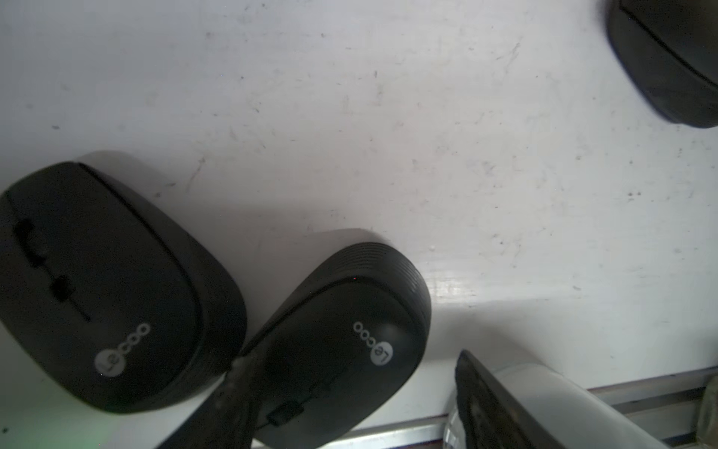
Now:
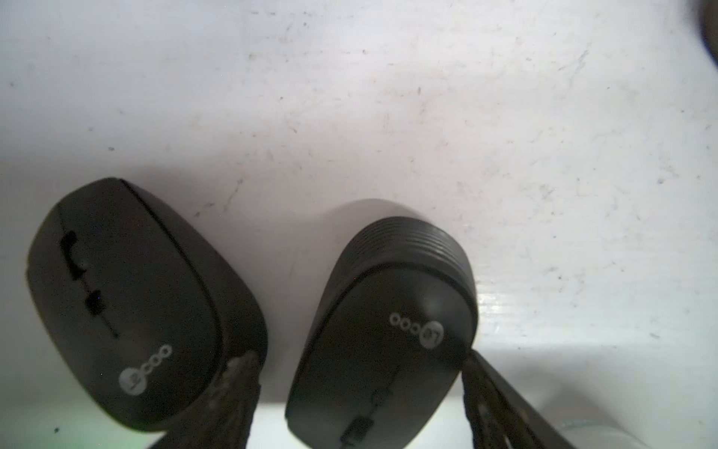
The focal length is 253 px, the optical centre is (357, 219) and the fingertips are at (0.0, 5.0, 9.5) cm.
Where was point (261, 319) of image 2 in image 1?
[239, 297]
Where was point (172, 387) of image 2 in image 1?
[155, 365]
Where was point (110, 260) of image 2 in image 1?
[75, 244]
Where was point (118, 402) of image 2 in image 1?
[94, 388]
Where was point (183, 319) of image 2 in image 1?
[160, 298]
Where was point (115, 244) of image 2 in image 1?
[79, 228]
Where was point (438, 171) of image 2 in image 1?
[395, 150]
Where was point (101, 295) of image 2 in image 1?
[68, 280]
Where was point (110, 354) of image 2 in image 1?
[82, 337]
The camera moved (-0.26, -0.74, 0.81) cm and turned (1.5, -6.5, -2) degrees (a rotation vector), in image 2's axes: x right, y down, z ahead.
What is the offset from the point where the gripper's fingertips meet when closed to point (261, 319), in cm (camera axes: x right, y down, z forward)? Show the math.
Match in image 1: (239, 297)
Lens distortion: small
Corrected for the turn = (239, 297) rotated by (-1.5, 6.5, 2) degrees = (269, 297)
Disparity in y = 297 - 319 = -22 px
Pixels from centre = 297 - 219 = 78 px
Depth = (focal length * move down - pixels from centre * move ahead) / disparity = (253 * (-0.74) - 78 * 0.81) / (-22) = (-187.22 - 63.18) / (-22) = -250.4 / (-22) = 11.4 cm
Right of the camera ~ -4.3 cm
Down from the camera ~ 4.2 cm
From the fingertips = (right, down, depth) - fingertips = (-4.3, 4.2, 11.4) - (0.0, 5.0, 9.5) = (-4.3, -0.8, 1.9) cm
Between the fingers? no
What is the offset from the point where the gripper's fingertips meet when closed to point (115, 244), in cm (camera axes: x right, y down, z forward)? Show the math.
Match in image 1: (79, 228)
Lens distortion: small, but non-square pixels can throw off triangulation
Depth by eye ~ 8.5 cm
Right of the camera = (x - centre x) * depth / focal length = (115 - 357) * 8.5 / 253 = -8.1 cm
Down from the camera = (y - centre y) * depth / focal length = (244 - 219) * 8.5 / 253 = 0.8 cm
From the fingertips = (right, down, depth) - fingertips = (-8.1, 0.8, 8.5) - (0.0, 5.0, 9.5) = (-8.1, -4.2, -1.0) cm
Between the fingers? no
